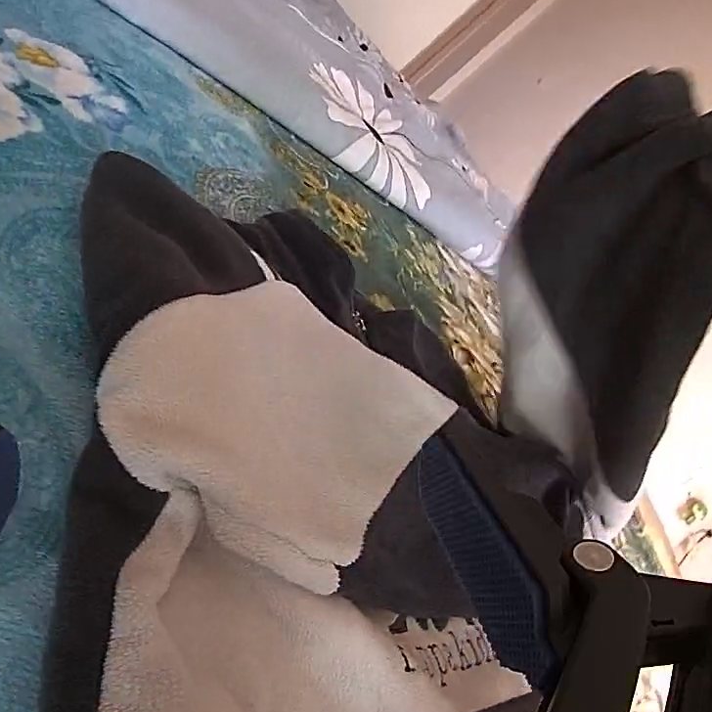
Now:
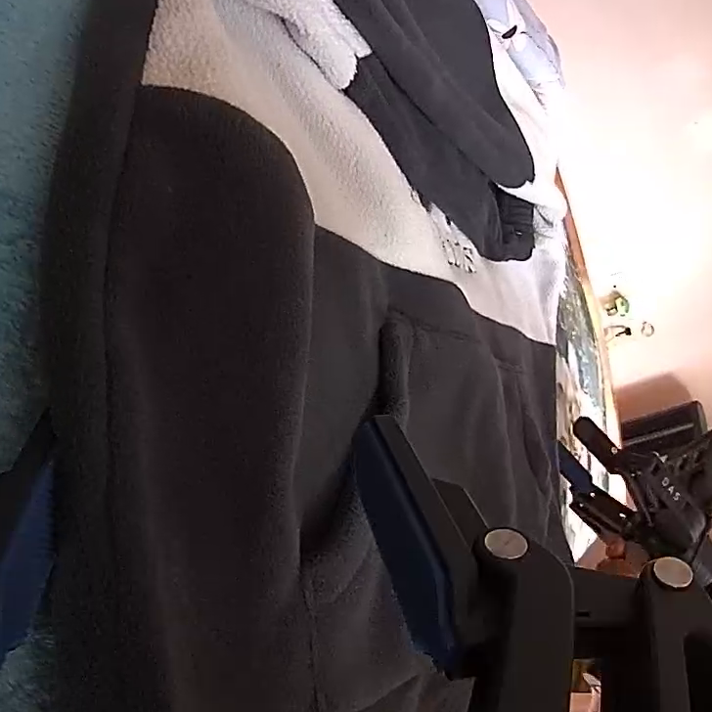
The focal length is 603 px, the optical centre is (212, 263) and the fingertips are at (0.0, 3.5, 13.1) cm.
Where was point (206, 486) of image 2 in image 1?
out of view
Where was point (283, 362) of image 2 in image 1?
out of view
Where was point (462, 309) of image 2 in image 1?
out of view
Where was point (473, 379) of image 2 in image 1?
out of view
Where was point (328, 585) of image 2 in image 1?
out of view
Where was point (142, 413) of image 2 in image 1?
out of view
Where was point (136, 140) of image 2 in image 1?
out of view
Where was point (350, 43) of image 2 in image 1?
[332, 561]
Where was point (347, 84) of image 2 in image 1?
[331, 591]
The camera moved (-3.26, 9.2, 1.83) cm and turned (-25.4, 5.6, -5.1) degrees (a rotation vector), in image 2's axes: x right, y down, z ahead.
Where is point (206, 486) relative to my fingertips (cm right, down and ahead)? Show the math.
Match in image 1: out of view, so can't triangulate
Estimated depth ≈ 11.8 cm
Right of the camera ≈ -0.1 cm
Down from the camera ≈ 4.6 cm
From the fingertips = (right, down, depth) - fingertips = (-0.1, 4.6, 11.8) - (0.0, 3.5, 13.1) = (-0.1, 1.1, -1.3) cm
If I closed now, would that point be between the fingertips? yes
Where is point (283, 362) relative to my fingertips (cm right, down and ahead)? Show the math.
Match in image 1: out of view, so can't triangulate
Estimated depth ≈ 13.2 cm
Right of the camera = (x - centre x) * depth / focal length = (283 - 212) * 13.2 / 603 = 1.6 cm
Down from the camera = (y - centre y) * depth / focal length = (362 - 263) * 13.2 / 603 = 2.2 cm
From the fingertips = (right, down, depth) - fingertips = (1.6, 2.2, 13.2) - (0.0, 3.5, 13.1) = (1.6, -1.3, 0.1) cm
If I closed now, would that point be between the fingertips? maybe
